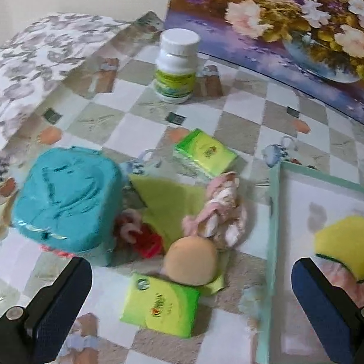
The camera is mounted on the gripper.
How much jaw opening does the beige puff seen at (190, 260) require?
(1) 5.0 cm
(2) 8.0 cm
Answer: 1
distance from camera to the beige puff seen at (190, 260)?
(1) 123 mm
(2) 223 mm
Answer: 2
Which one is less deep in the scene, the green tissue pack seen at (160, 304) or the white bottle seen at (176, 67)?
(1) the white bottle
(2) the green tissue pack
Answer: 2
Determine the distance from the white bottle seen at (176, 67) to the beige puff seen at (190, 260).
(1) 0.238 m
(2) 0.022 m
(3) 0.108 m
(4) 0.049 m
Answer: 1
